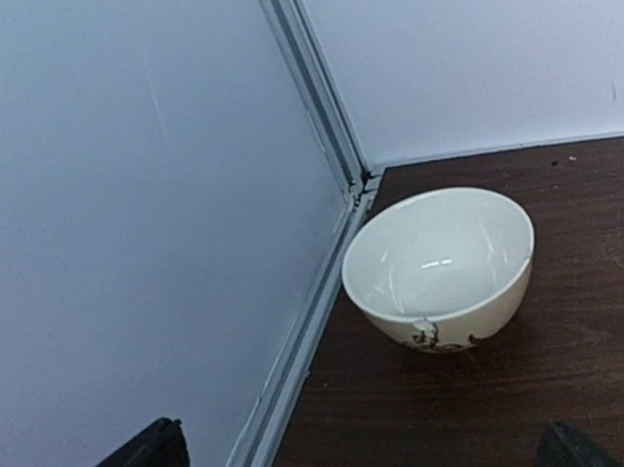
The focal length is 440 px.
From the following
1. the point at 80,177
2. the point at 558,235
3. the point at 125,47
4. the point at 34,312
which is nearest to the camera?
the point at 34,312

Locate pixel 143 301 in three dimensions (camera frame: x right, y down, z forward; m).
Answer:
(-0.106, 0.042, 0.262)

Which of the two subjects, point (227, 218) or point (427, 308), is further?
point (227, 218)

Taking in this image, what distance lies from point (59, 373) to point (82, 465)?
0.053m

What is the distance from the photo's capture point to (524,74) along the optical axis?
393 millimetres

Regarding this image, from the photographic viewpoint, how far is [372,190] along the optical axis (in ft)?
1.631

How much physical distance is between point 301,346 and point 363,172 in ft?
0.866

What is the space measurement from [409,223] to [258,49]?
232mm

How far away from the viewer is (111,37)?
9.95 inches

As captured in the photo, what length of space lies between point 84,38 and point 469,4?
0.340m

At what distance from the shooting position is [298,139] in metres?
0.444

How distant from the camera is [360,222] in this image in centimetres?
44.4

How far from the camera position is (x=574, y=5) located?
12.95 inches

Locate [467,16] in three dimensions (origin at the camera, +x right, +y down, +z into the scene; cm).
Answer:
(14.8, -21.4, 37.9)

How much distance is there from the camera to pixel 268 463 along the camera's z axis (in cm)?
25.5

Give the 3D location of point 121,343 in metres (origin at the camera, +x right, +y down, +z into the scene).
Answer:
(-0.114, 0.065, 0.243)

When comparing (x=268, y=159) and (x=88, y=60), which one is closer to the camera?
(x=88, y=60)

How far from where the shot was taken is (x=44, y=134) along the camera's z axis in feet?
0.693

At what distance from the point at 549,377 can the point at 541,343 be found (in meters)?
0.026

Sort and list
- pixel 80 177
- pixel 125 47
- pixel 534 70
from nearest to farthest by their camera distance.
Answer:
pixel 80 177
pixel 125 47
pixel 534 70

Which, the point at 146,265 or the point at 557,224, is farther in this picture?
the point at 557,224

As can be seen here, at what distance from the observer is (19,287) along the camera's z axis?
0.630 ft

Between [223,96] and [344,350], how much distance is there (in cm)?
22.3
